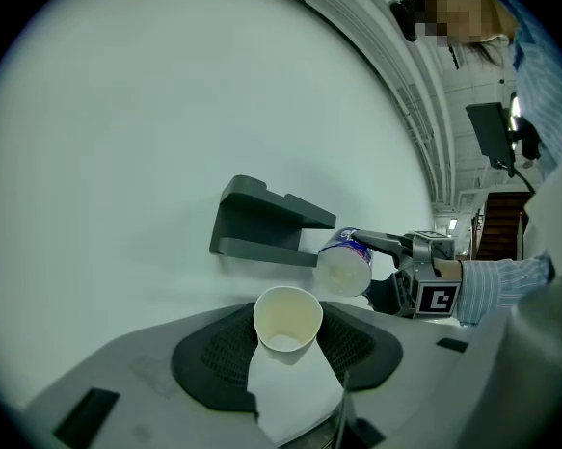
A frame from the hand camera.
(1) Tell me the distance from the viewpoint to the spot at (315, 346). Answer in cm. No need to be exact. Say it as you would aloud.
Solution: thirty-two centimetres
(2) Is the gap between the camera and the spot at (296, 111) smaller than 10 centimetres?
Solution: no
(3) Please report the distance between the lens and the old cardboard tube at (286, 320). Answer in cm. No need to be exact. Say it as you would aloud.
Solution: ten centimetres
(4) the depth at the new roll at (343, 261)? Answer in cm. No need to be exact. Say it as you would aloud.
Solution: twenty-two centimetres
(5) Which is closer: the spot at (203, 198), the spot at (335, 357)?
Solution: the spot at (335, 357)
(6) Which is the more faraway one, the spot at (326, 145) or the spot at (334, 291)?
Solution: the spot at (326, 145)
